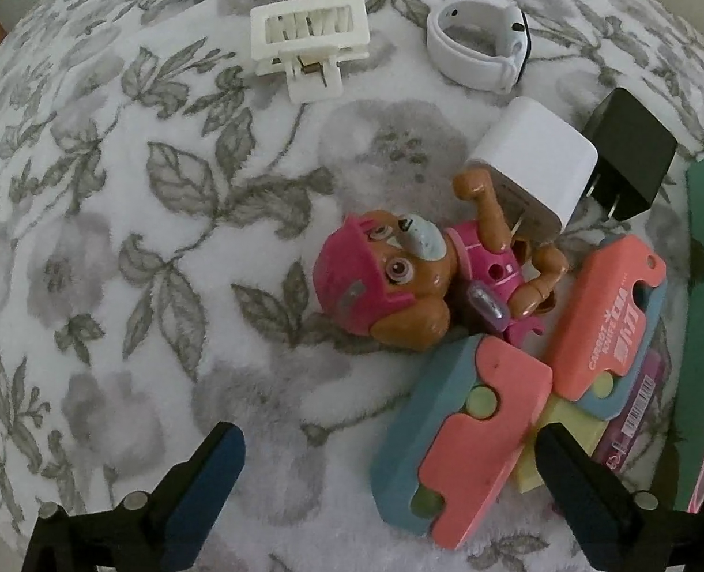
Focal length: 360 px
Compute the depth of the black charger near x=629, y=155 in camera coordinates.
10.7 cm
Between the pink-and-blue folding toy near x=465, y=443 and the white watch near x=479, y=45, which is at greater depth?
The white watch
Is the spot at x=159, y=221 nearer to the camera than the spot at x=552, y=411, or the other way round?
The spot at x=552, y=411
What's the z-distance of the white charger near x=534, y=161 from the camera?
10.6 cm
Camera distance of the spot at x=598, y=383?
9.8 cm
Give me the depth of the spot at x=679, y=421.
10.2 cm
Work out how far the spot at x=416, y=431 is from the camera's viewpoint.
10.0 cm
